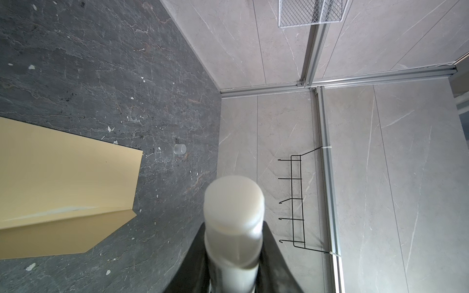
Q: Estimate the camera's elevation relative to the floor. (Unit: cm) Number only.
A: 28.3
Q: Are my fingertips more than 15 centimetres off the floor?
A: Yes
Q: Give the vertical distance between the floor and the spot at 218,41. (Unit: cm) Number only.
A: 8.6
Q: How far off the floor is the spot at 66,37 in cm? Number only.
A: 0.0
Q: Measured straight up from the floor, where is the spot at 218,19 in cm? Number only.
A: 11.4
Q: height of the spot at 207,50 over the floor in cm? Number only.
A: 3.2
